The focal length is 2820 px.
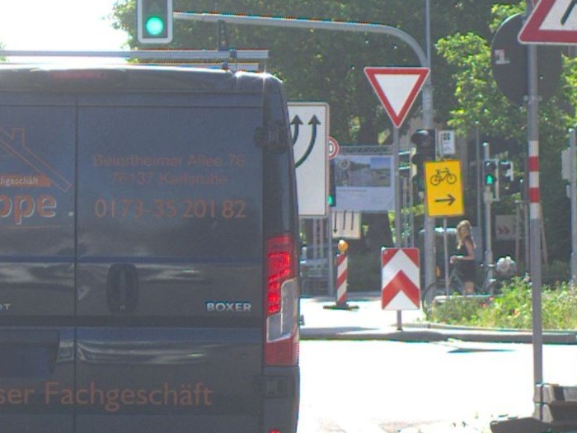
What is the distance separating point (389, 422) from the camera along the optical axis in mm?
20137

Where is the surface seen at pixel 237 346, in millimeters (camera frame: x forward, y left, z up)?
(12293, 220, -564)

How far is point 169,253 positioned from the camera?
484 inches

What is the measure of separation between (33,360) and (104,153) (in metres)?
0.95

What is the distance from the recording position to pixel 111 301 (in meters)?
12.3

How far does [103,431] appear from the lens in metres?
12.3

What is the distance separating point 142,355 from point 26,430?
601 mm

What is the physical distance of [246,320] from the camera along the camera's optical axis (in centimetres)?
1229

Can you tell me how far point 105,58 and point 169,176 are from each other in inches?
27.7

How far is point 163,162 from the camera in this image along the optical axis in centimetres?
1229

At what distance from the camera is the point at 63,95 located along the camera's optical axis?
1226 centimetres

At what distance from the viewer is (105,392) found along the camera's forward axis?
1232 centimetres

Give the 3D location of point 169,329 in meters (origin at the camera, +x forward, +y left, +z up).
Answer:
(12.33, 0.52, -0.49)

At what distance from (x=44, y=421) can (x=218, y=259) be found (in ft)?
3.39

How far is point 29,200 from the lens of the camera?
12.3m

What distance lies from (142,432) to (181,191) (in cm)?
105

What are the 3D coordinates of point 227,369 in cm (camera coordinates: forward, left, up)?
(1229, 27, -66)

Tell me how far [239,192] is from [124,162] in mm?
517
